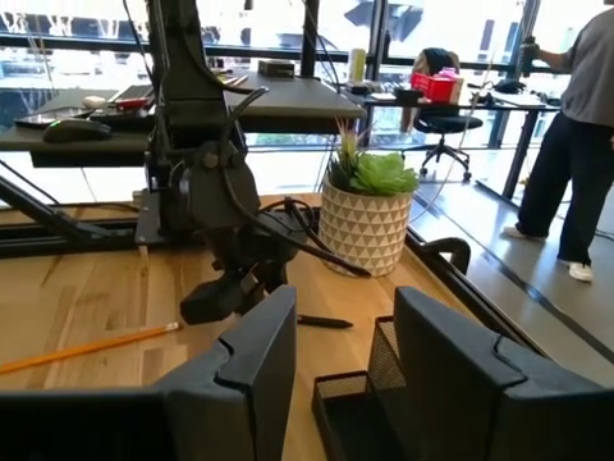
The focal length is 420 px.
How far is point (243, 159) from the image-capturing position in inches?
14.70

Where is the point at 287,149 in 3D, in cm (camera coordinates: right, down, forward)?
(-16.9, -69.8, 358.5)

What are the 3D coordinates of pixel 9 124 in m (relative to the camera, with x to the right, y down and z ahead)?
(-2.276, -0.808, 3.184)

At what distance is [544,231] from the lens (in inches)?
101.53

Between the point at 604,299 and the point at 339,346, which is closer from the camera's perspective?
the point at 339,346

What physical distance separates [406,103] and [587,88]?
2.815 ft

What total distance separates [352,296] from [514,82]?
3.010 metres

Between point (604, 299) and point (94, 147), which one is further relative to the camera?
point (604, 299)

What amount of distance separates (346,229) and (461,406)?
0.498 meters

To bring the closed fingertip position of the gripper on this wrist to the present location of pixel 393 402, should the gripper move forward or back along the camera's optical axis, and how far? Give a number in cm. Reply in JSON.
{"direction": "forward", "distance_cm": 25.3}

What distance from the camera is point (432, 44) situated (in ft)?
11.566

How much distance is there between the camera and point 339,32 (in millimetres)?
3338

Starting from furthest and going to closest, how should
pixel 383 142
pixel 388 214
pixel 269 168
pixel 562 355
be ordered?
pixel 383 142, pixel 269 168, pixel 562 355, pixel 388 214

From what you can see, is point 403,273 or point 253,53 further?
point 253,53

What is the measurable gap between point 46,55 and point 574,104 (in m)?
3.441

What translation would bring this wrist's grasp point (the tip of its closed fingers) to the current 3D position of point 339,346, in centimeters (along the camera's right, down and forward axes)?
(2.5, 11.2, 36.2)

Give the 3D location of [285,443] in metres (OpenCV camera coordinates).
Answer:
(-0.018, 0.183, 0.357)

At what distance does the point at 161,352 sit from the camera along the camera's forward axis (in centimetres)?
44.0

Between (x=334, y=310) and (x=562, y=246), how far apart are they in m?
2.256

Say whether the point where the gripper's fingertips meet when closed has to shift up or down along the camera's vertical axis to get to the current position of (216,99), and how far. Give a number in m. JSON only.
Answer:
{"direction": "up", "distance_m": 0.152}

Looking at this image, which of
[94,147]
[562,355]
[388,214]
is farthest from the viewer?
[562,355]

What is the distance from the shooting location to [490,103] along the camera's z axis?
2.536m

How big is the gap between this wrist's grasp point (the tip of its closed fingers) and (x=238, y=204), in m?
0.274

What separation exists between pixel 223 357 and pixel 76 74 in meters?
3.714

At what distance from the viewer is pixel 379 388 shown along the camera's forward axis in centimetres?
37.7

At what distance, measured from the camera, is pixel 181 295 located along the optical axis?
0.529 meters

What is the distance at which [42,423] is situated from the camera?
0.115 feet
